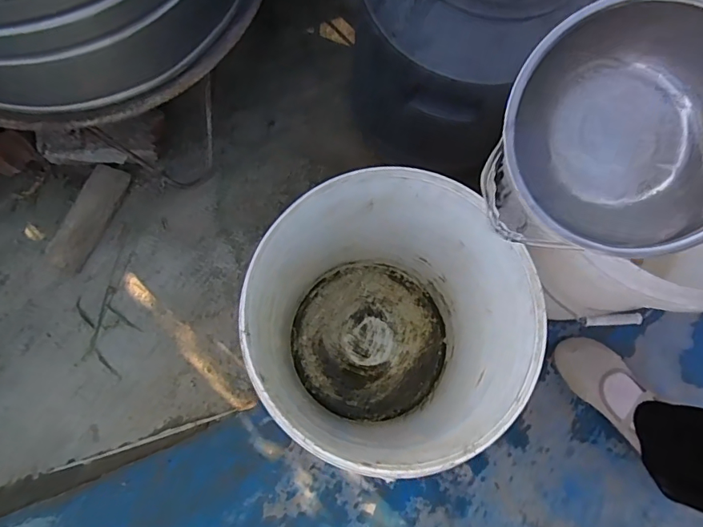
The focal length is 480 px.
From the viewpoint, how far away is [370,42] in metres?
0.592

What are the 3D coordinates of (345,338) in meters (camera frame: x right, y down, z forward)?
(-0.010, 0.126, 0.807)

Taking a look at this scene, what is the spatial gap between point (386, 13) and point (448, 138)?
205mm

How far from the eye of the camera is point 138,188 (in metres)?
0.854

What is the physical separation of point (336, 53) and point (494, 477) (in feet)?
2.694

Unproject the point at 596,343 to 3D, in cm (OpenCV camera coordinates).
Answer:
(41.0, 13.3, 79.9)

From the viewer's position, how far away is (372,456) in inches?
19.09

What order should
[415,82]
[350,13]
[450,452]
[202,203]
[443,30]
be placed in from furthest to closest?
[350,13] → [202,203] → [415,82] → [443,30] → [450,452]

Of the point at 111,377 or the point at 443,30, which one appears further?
the point at 111,377

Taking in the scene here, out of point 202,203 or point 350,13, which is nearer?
point 202,203

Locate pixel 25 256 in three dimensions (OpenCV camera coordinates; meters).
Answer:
(-0.559, -0.012, 0.819)

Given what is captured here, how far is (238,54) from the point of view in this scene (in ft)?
2.955

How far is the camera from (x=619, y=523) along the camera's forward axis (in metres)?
0.749

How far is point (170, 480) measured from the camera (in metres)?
0.749

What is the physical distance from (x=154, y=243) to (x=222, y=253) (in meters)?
0.121

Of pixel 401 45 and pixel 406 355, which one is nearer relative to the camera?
pixel 401 45

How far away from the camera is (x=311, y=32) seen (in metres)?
0.959

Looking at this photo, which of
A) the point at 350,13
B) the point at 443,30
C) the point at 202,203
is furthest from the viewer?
the point at 350,13

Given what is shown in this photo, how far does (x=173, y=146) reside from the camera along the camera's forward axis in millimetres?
871

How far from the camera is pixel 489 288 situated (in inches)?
23.33

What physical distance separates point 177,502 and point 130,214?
19.06 inches

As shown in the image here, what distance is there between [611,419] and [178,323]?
0.717 m

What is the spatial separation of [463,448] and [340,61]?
0.762 metres
